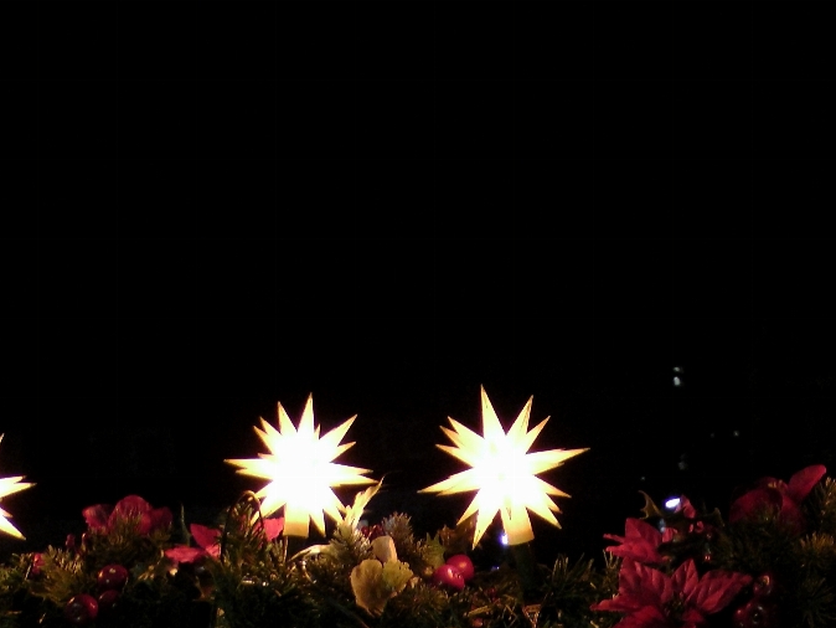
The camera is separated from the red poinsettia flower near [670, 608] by 105.7 cm.
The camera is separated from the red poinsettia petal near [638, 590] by 106.1 cm.
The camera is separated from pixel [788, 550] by 107.7 cm.
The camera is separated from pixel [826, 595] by 104.8 cm.
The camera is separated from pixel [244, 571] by 111.2 cm.
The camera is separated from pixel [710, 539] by 111.2 cm.
